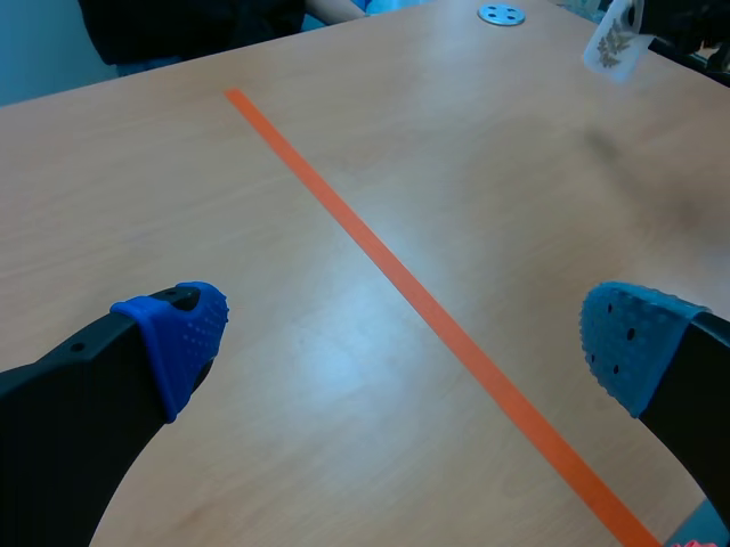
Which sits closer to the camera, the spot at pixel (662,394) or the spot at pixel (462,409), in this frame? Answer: The spot at pixel (662,394).
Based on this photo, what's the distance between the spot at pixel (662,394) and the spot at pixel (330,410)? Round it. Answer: About 9 in.
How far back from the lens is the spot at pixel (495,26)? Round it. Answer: About 25 in.
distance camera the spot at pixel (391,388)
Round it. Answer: About 12 in.
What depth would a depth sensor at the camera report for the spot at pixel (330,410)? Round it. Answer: About 12 in.
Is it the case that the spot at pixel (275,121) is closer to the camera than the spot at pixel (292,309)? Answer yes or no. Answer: No.
